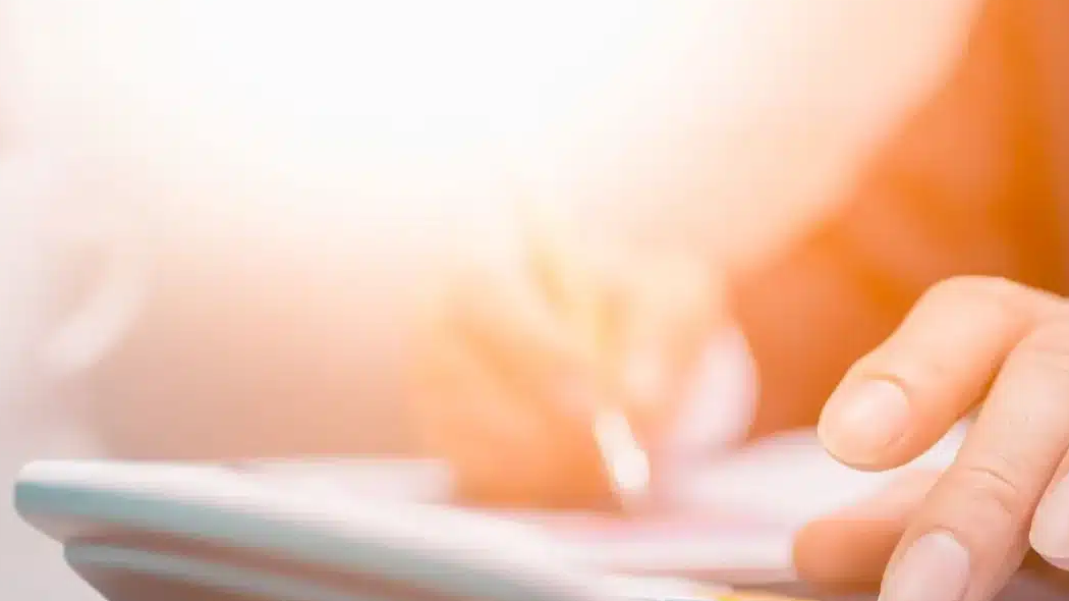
(1) Distance of the pen from the lens (cm)?
Solution: 66.7
